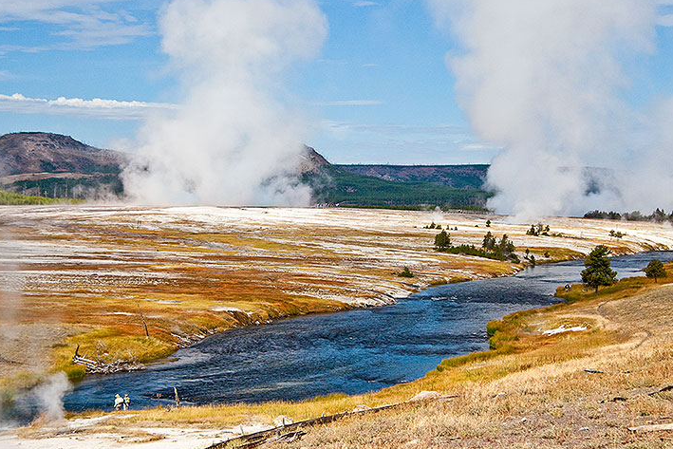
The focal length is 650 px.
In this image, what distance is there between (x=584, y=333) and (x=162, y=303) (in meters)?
45.1

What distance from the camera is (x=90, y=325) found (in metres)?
60.3

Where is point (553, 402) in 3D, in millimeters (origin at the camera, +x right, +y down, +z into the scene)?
(8645, 7060, 25593)

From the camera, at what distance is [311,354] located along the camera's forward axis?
57042mm

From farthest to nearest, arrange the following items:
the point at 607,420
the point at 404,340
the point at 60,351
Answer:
1. the point at 404,340
2. the point at 60,351
3. the point at 607,420

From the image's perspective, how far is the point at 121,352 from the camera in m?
54.6

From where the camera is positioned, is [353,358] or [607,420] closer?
[607,420]

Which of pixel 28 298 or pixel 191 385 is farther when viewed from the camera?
pixel 28 298

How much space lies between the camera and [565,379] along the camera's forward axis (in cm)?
3143

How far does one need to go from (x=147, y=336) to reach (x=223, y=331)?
31.6 ft

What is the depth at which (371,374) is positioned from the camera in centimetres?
4997

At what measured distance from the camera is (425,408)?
2805 centimetres

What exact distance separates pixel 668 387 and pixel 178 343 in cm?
4582

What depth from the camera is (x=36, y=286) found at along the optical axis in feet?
265

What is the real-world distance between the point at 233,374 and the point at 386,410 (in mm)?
23033

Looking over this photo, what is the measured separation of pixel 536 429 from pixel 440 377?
2198 cm

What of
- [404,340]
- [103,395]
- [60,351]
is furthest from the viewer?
[404,340]

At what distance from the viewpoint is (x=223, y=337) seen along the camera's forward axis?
64.3 metres

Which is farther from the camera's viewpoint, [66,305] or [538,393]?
[66,305]

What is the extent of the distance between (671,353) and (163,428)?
26.5 metres

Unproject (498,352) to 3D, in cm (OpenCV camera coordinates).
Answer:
(1347, 1063, 5348)

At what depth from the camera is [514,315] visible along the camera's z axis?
7329cm

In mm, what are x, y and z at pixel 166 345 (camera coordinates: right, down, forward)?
(-15207, 10812, 58812)
